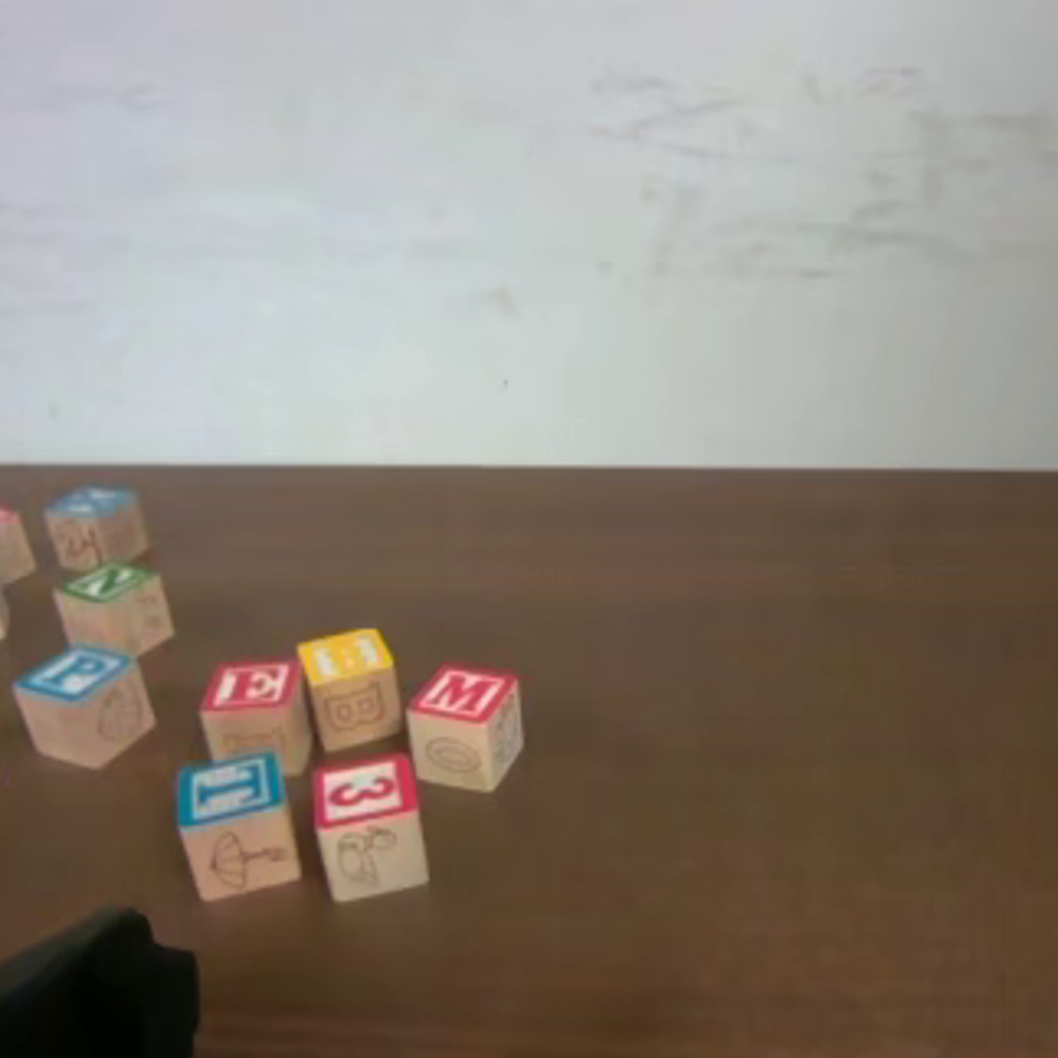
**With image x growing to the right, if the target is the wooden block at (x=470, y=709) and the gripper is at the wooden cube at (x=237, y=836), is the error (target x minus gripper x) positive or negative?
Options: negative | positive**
positive

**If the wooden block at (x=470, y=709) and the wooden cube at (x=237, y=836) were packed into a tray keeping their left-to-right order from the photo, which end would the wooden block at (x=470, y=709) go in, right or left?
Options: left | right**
right

